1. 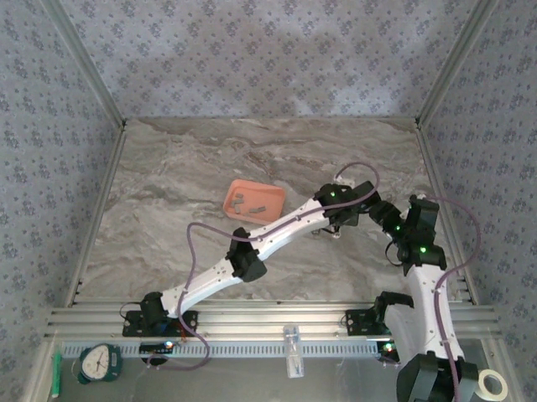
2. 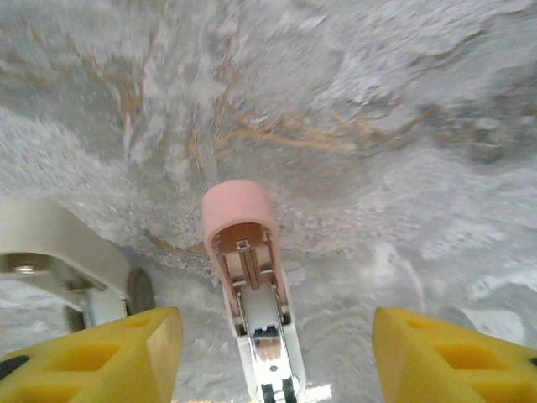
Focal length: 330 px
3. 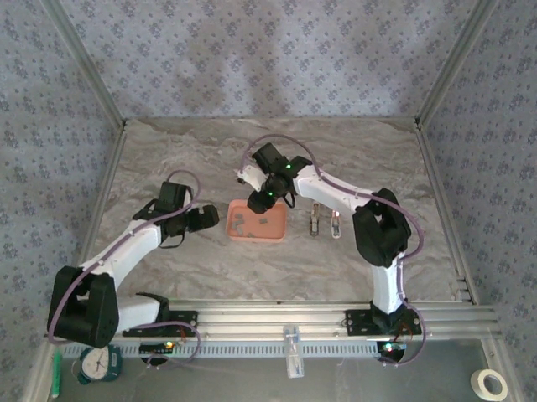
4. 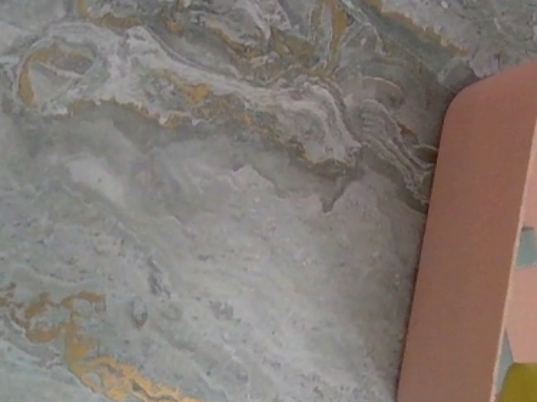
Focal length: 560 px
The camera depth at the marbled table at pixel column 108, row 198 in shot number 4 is 14.6 cm.
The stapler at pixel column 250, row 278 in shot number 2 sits 13.0 cm from the camera.
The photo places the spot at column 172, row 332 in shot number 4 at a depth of 15.5 cm.
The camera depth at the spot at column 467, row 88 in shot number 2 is 17.3 cm.
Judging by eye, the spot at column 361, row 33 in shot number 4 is 17.4 cm from the camera.
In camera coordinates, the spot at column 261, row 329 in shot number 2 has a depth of 13.8 cm.
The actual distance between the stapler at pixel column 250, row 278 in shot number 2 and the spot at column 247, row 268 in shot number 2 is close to 0.8 cm.
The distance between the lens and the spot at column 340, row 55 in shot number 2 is 16.9 cm.
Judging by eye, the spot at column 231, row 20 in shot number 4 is 15.7 cm from the camera.
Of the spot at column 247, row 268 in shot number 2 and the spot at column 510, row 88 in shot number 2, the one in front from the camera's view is the spot at column 247, row 268 in shot number 2.
